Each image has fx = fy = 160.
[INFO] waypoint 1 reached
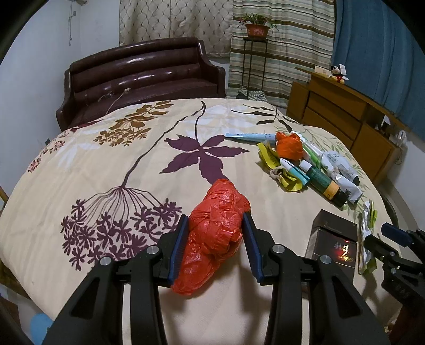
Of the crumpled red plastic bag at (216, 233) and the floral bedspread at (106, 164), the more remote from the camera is the floral bedspread.
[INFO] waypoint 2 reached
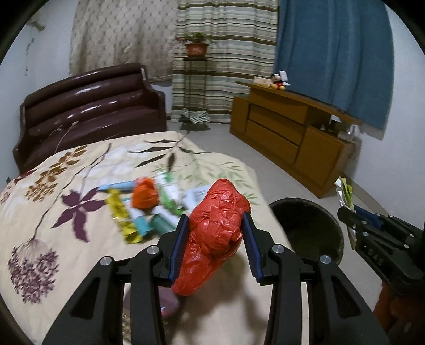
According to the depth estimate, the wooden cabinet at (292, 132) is 48 inches from the camera.
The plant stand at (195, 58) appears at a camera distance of 61 inches.
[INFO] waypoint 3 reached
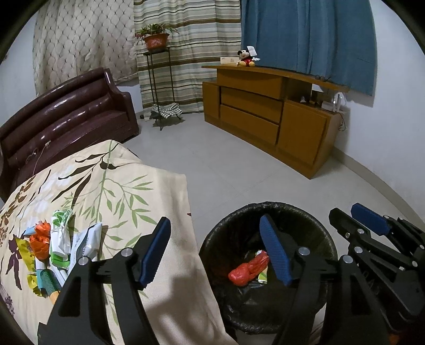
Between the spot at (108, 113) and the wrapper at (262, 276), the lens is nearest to the wrapper at (262, 276).
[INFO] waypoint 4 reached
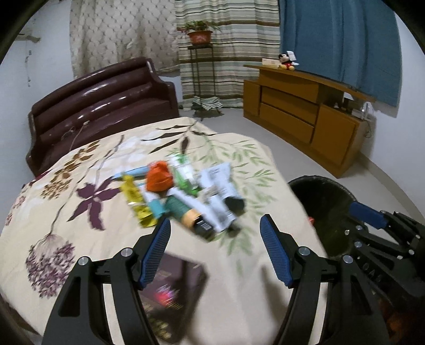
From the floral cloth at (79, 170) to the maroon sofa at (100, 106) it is 71 inches.
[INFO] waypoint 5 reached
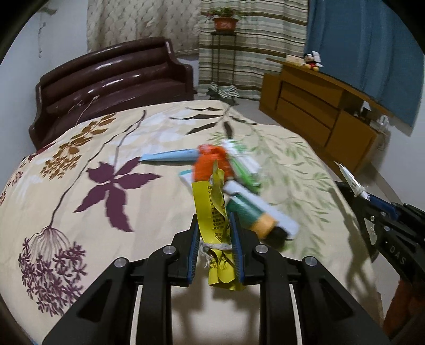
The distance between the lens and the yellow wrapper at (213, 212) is 4 inches.
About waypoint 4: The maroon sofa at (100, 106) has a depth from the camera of 59 inches.
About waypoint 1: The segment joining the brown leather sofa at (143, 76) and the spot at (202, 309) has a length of 84 inches.
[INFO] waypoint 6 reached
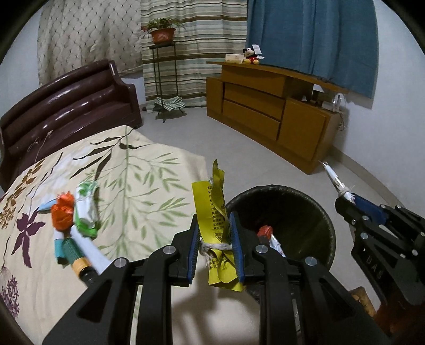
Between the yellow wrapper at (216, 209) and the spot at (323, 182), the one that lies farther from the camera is the spot at (323, 182).
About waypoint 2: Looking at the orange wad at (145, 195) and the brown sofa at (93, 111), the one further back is the brown sofa.
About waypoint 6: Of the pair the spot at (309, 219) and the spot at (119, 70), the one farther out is the spot at (119, 70).
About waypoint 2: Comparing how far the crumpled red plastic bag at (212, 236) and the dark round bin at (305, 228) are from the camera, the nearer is the crumpled red plastic bag.
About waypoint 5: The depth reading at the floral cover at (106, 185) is 7 inches.
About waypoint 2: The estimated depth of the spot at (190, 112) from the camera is 79 inches.
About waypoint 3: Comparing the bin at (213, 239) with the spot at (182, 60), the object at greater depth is the spot at (182, 60).
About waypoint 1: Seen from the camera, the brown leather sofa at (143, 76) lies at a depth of 61 inches.
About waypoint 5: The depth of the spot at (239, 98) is 82 inches.
